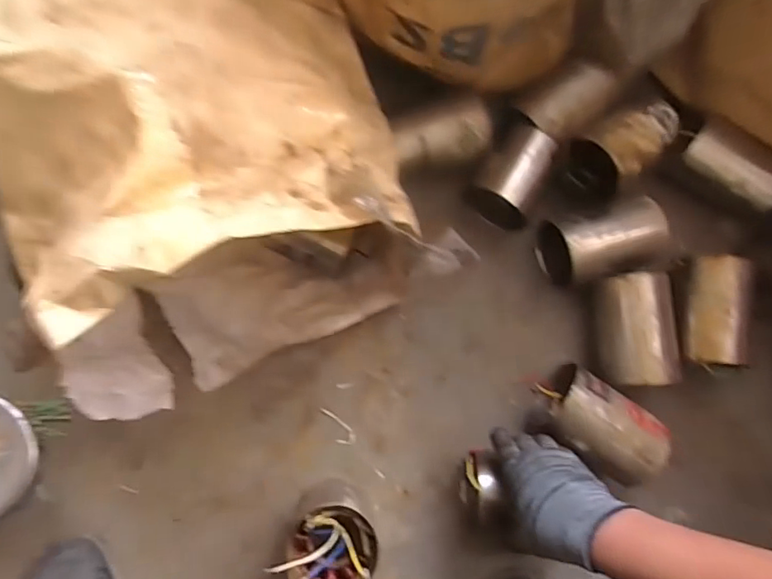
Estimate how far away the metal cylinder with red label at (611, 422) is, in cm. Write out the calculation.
Opposite edges: (538, 382), (662, 471)
Physical size: about 18.8 cm
Size in the image = sqrt((662 - 538)^2 + (471 - 382)^2) = 153 px
Focal length: about 520 px
Depth = focal length * physical size / size in the image = 520 * 18.8 / 153 = 63.9 cm
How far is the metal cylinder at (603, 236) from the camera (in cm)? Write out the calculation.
Opposite edges: (537, 260), (669, 225)
Physical size: about 17.7 cm
Size in the image = sqrt((669 - 537)^2 + (260 - 225)^2) = 137 px
Depth = focal length * physical size / size in the image = 520 * 17.7 / 137 = 67.2 cm
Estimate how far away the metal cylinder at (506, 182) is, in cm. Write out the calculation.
Opposite edges: (541, 130), (488, 221)
Physical size: about 13.7 cm
Size in the image = sqrt((541 - 488)^2 + (221 - 130)^2) = 105 px
Depth = focal length * physical size / size in the image = 520 * 13.7 / 105 = 67.8 cm
